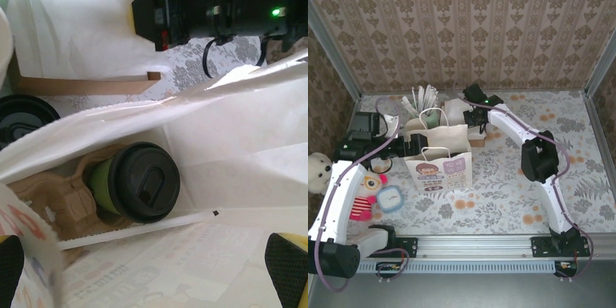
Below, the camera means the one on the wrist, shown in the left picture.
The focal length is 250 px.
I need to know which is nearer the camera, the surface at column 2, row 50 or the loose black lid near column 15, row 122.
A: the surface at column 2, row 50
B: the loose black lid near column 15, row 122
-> A: the surface at column 2, row 50
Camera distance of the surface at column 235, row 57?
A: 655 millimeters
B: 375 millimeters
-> A: 655 millimeters
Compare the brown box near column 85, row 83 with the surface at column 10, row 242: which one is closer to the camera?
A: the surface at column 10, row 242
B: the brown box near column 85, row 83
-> A: the surface at column 10, row 242
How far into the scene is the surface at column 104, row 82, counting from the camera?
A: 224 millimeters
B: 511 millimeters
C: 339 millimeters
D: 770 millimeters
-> C: 339 millimeters
